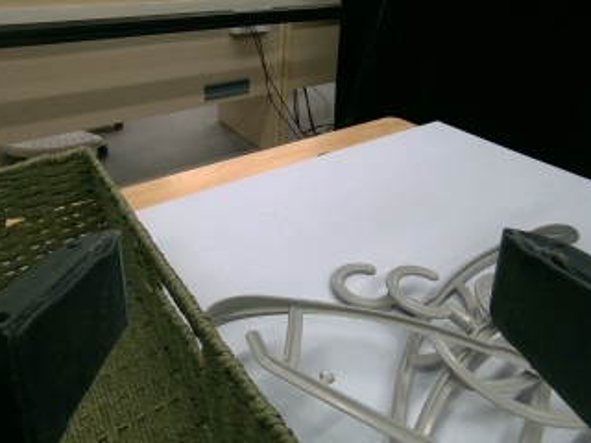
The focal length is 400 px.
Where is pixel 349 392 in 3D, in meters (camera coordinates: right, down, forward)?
(0.040, 0.126, 0.297)

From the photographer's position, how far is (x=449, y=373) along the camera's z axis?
0.305m

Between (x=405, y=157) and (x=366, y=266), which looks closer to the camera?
(x=366, y=266)

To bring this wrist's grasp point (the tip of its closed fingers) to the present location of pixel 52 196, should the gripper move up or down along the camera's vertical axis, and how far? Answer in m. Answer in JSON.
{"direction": "up", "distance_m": 0.029}

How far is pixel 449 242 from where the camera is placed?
0.458 meters

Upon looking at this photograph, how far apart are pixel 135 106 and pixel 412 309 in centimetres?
137.1

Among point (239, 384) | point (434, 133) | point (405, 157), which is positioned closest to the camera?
point (239, 384)

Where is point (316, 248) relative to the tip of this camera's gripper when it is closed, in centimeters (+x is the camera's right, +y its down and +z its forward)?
(2.1, 2.1, 32.1)

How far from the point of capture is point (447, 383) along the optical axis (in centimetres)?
30.2

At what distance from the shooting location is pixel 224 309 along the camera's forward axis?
318 millimetres

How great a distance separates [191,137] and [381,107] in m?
1.004

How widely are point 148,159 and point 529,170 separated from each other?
1605 millimetres

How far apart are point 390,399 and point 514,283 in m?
0.238

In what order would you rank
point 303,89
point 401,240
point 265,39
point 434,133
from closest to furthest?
point 401,240, point 434,133, point 265,39, point 303,89

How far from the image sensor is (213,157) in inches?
73.90

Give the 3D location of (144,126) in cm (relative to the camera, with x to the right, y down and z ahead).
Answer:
(-82.1, -51.8, 212.6)

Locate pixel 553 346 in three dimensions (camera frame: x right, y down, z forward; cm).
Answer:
(5.0, 2.4, 8.1)

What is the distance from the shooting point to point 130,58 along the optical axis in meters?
1.333

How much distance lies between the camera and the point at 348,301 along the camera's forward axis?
1.206 feet

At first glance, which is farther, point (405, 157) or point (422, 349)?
point (405, 157)

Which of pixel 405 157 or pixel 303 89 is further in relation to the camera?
pixel 303 89

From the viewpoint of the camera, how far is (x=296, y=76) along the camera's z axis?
5.904 ft

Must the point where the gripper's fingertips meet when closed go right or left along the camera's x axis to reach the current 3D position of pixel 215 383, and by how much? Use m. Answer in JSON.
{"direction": "left", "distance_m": 0.042}

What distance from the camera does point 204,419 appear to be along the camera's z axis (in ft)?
0.857

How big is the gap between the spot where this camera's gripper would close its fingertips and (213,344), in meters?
0.090

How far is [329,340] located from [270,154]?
0.377 meters

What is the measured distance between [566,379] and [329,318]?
11.13 inches
